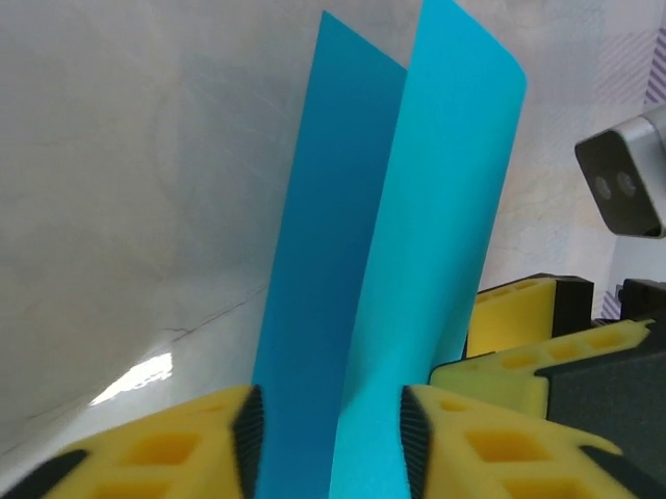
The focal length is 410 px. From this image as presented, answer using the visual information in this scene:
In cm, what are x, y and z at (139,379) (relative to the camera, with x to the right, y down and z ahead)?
(-4.7, 3.2, 10.1)

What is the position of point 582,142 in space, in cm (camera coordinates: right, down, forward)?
(10.2, -4.3, 16.2)

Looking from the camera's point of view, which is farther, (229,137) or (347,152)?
(347,152)

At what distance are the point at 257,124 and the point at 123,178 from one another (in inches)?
1.51

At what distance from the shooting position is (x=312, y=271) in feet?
0.406

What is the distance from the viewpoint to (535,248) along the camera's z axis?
29.7 centimetres

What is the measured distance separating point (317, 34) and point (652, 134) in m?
0.112

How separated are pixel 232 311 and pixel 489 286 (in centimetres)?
18.3

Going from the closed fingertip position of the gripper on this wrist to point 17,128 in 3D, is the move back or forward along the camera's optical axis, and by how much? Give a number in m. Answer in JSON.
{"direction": "back", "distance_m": 0.018}

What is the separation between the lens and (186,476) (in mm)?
56

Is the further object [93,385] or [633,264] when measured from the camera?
[633,264]

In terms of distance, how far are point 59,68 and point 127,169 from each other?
0.073ft

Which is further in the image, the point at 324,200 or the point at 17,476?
the point at 324,200

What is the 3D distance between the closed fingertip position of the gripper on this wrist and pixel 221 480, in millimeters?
35

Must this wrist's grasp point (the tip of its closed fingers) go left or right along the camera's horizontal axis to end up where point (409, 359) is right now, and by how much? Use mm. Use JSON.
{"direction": "right", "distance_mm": 22}

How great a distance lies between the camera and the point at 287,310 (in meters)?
0.124

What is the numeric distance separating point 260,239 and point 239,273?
0.012 metres

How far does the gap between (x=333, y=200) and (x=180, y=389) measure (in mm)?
70

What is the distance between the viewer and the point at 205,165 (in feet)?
0.337

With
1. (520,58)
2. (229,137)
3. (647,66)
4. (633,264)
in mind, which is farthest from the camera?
(633,264)

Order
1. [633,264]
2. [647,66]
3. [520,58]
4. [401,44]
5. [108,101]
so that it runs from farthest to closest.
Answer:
1. [633,264]
2. [647,66]
3. [520,58]
4. [401,44]
5. [108,101]

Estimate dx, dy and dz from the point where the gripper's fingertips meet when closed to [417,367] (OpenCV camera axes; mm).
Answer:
(26, -1, 27)

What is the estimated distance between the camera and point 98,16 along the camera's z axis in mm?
80

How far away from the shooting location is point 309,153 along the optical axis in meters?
0.124

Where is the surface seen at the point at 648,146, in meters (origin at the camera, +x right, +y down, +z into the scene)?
(0.105, -0.034, 0.132)

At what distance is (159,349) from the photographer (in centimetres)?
10.3

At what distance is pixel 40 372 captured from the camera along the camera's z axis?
8.5 centimetres
